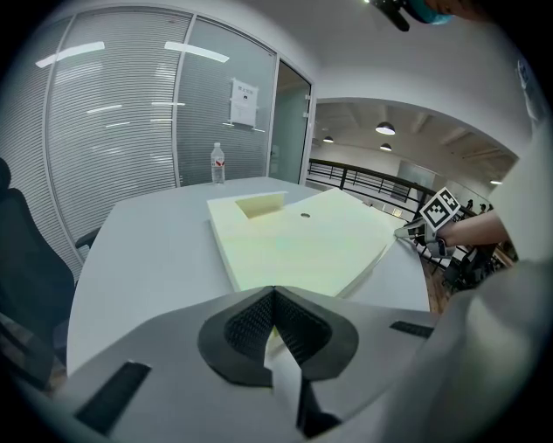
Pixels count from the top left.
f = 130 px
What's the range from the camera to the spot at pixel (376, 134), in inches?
Looks like 121.2 in.
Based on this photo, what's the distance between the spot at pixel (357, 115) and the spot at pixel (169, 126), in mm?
The distance is about 4592 mm.
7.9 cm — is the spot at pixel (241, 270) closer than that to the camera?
nope
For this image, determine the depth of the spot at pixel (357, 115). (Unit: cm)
Around 293.7 cm.
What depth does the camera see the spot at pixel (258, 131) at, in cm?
I'd say 136.3 cm.
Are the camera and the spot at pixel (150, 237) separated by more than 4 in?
yep
